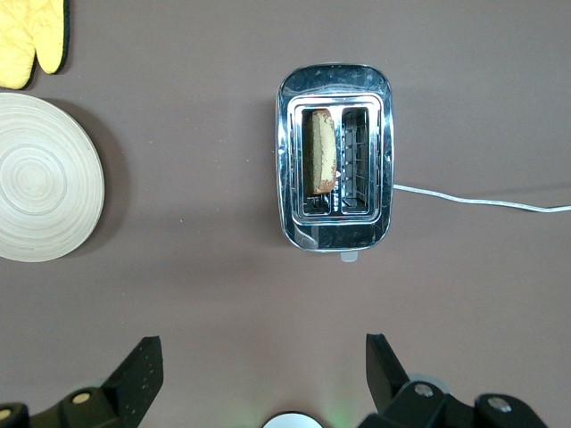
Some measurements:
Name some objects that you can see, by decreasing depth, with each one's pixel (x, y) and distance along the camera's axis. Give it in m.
1. white round object: [52, 187], 0.640 m
2. yellow oven mitt: [28, 28], 0.600 m
3. bread slice: [319, 143], 0.421 m
4. silver toaster: [335, 150], 0.418 m

